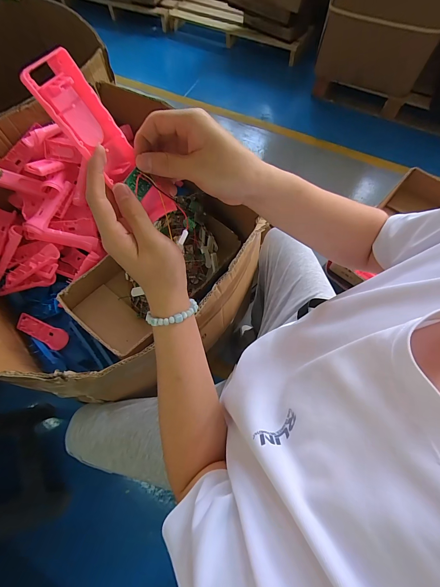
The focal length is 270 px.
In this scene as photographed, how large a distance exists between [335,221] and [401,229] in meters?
0.073

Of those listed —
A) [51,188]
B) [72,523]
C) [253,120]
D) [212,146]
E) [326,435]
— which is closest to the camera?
[326,435]

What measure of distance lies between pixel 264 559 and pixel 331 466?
0.057 m

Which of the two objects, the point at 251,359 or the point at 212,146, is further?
the point at 251,359

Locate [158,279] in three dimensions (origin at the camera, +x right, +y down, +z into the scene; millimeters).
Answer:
(-60, -14, 266)

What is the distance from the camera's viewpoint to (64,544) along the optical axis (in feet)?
2.841

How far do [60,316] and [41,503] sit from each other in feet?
2.121

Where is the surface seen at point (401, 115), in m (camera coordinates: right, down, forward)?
(1.001, -0.983, 1.517)

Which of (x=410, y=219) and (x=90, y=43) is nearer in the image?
(x=410, y=219)

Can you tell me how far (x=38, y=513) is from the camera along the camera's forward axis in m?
0.852

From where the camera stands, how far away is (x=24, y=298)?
0.728m

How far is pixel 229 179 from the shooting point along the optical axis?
0.251m

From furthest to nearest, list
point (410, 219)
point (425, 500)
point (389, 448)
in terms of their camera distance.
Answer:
point (410, 219) → point (389, 448) → point (425, 500)

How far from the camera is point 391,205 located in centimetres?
82.5

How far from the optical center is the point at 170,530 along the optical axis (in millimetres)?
239

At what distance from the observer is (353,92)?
1665 millimetres

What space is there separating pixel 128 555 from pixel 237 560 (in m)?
1.090

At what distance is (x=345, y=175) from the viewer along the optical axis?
158.7 cm

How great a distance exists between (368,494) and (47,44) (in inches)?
63.77

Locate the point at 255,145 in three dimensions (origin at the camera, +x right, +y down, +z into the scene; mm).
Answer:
(220, -916, 1707)

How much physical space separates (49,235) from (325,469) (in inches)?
29.75

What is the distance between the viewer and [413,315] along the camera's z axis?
0.195 metres

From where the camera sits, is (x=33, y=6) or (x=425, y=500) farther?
(x=33, y=6)
